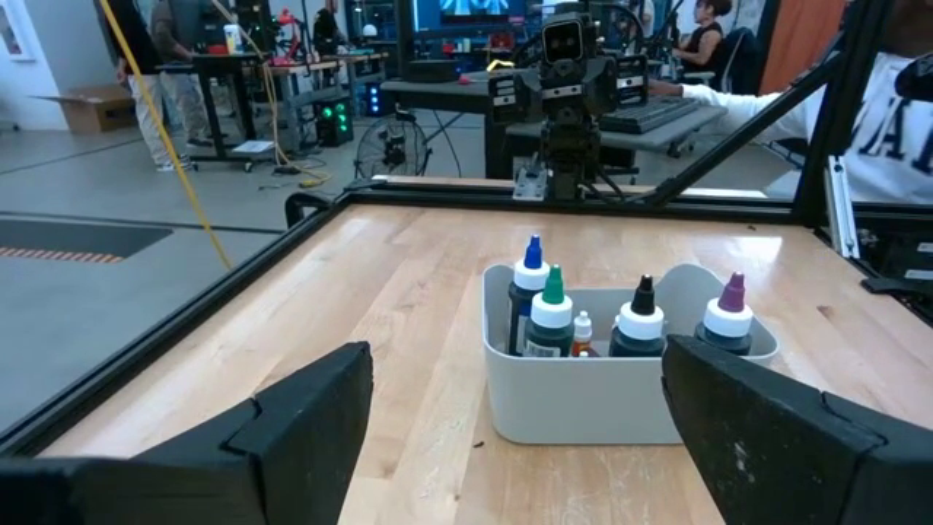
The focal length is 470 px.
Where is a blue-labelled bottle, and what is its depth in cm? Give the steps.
Location: (639, 341)
Edge pixels: (637, 288), (637, 356)
Apparent size = 356 − 288 = 68 px
Actual size ≈ 4.3 cm
Depth = focal length × actual size ÷ apparent size = 470 × 4.3 ÷ 68 = 29.7 cm
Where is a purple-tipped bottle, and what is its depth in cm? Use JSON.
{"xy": [723, 328], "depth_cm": 29.3}
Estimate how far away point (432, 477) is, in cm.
30.4
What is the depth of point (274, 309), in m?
0.492
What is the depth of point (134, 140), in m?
4.980
